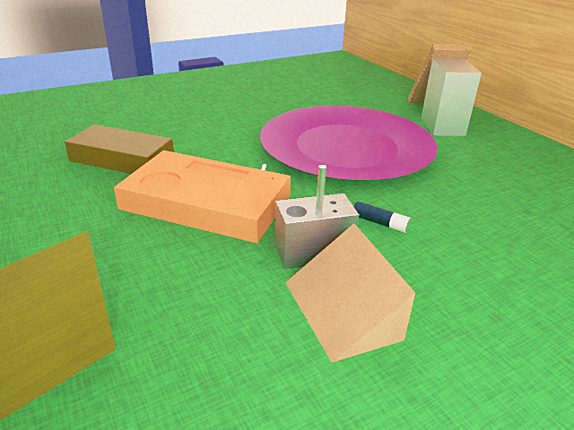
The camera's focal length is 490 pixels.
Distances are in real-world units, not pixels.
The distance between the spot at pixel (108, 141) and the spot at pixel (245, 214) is 26.1 cm.
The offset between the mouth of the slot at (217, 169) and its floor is 0.4 cm.
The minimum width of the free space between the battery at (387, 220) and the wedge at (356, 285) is 8.6 cm.
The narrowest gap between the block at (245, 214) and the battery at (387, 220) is 8.4 cm.
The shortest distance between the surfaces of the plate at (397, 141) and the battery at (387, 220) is 5.0 cm.
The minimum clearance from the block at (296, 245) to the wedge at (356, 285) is 1.1 cm.
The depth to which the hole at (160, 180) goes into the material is 0.4 cm.
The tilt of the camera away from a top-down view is 57°.
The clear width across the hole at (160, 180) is 4.7 cm.
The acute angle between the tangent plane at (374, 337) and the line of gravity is 0°.
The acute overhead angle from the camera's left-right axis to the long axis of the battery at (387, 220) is 31°.
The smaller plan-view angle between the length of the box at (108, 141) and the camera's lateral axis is 19°.
